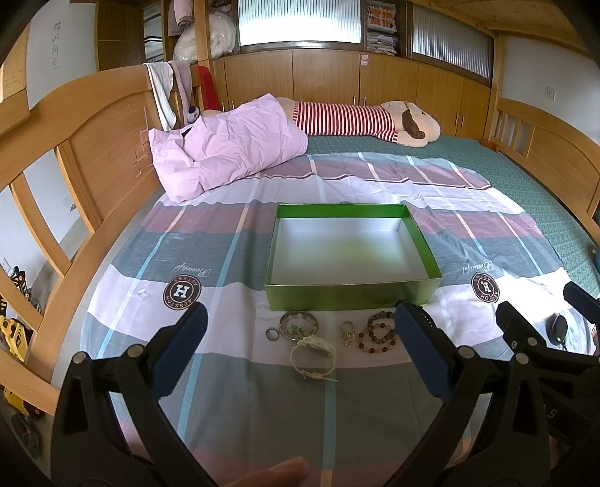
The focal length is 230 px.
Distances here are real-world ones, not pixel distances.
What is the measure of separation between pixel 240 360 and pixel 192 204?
0.481m

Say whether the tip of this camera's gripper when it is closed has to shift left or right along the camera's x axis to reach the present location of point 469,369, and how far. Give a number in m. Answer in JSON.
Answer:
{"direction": "right", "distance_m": 0.058}

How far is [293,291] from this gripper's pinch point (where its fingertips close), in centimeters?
19.7

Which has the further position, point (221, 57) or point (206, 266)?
point (221, 57)

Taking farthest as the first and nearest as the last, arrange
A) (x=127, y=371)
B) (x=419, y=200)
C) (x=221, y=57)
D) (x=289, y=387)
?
(x=221, y=57)
(x=419, y=200)
(x=289, y=387)
(x=127, y=371)

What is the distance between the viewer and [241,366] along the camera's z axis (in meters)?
0.282

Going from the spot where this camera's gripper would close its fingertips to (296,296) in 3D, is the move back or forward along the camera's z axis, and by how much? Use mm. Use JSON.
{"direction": "forward", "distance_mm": 200}

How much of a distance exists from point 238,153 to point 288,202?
0.244 m

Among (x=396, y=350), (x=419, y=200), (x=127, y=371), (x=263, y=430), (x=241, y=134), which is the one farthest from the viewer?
(x=241, y=134)

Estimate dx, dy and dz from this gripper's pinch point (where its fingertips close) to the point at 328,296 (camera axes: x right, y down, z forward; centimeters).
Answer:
(4.3, 5.2, 20.0)

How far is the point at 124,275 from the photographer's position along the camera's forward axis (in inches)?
16.03

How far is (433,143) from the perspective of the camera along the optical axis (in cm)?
105.3

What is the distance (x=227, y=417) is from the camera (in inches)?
8.84

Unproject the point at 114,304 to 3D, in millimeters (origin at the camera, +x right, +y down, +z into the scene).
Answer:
(-385, 140, 350)

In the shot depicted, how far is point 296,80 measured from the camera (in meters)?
1.079

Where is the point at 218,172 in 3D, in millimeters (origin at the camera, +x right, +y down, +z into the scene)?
(-241, -195, 639)

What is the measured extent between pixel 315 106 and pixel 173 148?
748 millimetres

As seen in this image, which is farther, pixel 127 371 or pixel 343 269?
pixel 343 269

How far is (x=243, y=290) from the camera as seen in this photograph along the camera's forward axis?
14.95 inches

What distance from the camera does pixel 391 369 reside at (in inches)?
10.82

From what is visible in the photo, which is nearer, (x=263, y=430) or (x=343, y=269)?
(x=263, y=430)

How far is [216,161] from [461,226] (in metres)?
0.726

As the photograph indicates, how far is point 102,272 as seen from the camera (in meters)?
0.391

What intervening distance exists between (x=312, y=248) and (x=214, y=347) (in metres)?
0.268

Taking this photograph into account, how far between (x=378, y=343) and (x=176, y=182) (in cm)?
64.0

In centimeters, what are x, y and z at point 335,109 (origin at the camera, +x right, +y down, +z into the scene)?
(18.3, -65.3, 103.2)

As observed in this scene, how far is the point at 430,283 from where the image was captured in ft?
1.027
